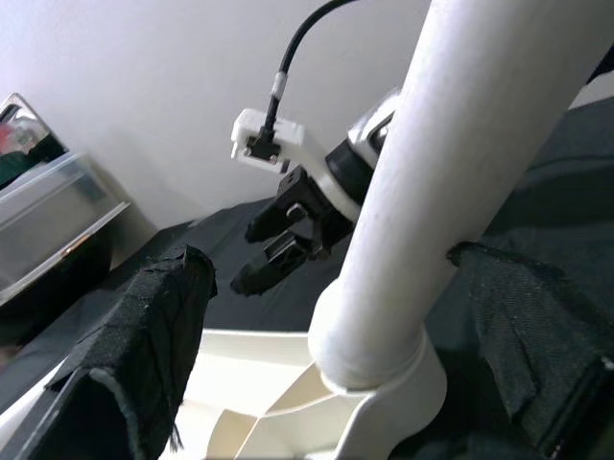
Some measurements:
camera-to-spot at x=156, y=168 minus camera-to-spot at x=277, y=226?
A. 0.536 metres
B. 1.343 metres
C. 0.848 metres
A
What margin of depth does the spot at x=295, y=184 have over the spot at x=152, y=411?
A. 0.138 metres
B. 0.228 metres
B
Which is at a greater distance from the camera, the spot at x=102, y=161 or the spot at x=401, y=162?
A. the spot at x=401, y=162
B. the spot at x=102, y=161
B
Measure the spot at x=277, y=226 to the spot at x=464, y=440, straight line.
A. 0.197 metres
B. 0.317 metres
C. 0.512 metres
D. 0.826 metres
A
